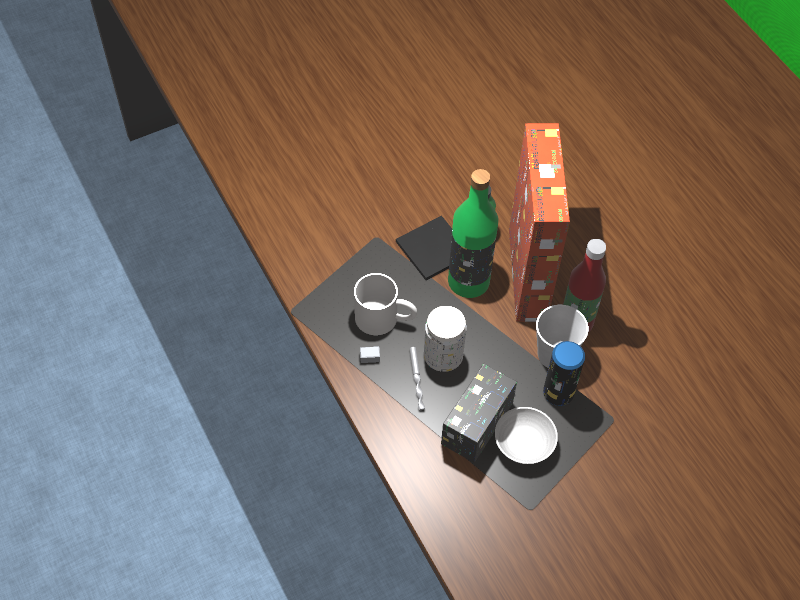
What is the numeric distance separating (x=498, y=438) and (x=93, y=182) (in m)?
1.551

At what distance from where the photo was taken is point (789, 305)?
6.997 ft

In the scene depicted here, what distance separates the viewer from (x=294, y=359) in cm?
279.0

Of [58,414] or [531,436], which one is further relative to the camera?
[58,414]

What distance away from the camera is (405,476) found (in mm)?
1944

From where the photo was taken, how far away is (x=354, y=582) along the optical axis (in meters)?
2.503

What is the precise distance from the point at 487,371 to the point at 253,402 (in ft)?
2.992

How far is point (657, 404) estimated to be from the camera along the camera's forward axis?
202.1 centimetres

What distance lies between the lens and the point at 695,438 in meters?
1.988

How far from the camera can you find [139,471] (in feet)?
8.634

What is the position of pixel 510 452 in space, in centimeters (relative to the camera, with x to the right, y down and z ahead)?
(18.2, 25.2, 196.0)

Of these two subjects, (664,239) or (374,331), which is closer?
(374,331)

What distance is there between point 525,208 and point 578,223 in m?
0.287

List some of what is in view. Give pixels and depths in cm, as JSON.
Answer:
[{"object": "bottle", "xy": [588, 282], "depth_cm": 196.3}, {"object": "box", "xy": [538, 221], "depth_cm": 185.3}]

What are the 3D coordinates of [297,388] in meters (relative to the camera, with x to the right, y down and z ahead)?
(-0.237, 0.205, 2.749)

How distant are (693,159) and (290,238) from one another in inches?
31.40

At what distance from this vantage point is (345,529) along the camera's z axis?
2.566 m

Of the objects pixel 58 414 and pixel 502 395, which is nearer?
pixel 502 395
